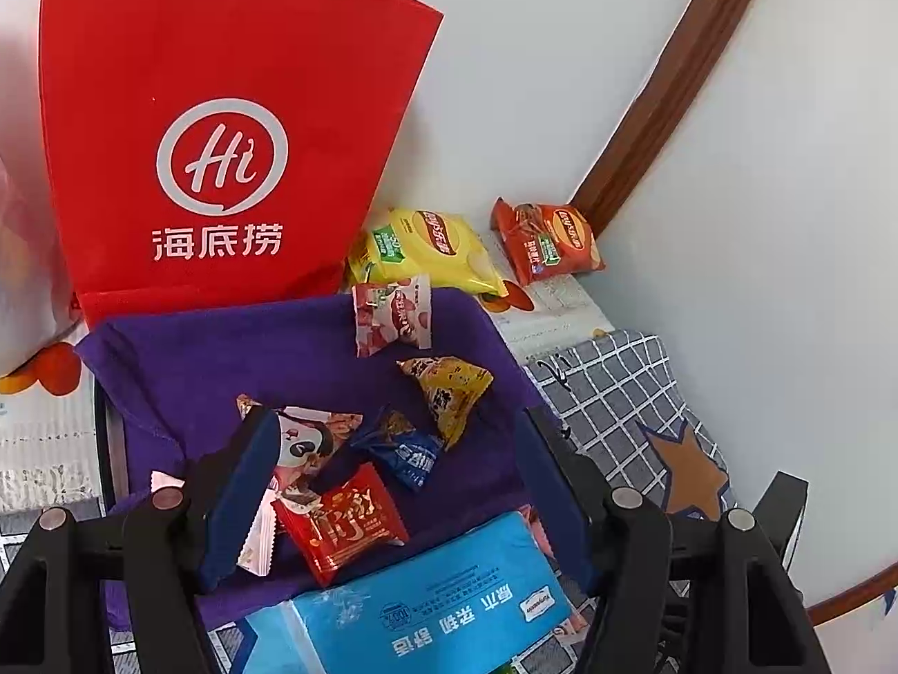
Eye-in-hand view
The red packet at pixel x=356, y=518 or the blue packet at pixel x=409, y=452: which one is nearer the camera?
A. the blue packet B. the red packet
B. the red packet
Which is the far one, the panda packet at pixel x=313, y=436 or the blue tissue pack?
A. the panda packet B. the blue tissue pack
A. the panda packet
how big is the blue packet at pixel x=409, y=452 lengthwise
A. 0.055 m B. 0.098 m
A. 0.055 m
